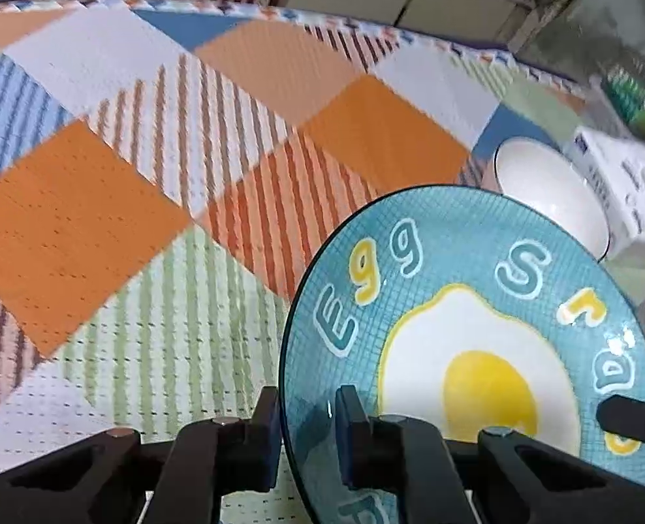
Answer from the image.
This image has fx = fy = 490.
### Give the 3D distance separating the egg plate located at (470,350) and the table located at (72,220). In millimetres, please. A rough figure will do.
232

### Give the 3D distance separating the spot at pixel (500,391) and the spot at pixel (612,124). In millimetres, please. A rough figure will do.
452

### Give the 3D distance separating the spot at pixel (147,284) and the spot at pixel (196,93). In millimetres, please. A rough figure will do.
166

